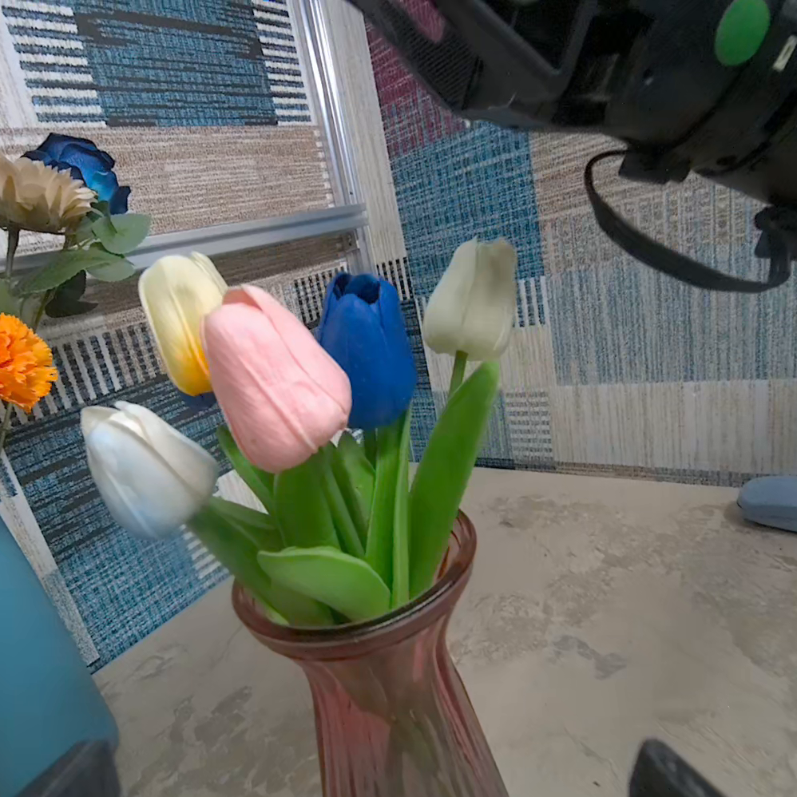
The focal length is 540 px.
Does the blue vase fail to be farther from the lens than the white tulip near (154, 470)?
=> no
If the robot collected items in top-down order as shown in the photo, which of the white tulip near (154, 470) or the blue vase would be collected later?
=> the blue vase
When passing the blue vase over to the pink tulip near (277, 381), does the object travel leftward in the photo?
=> no
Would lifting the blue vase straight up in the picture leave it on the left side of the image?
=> yes
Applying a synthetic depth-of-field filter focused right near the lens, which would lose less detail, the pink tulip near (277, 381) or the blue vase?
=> the pink tulip
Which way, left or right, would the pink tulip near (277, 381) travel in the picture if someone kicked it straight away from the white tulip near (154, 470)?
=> right
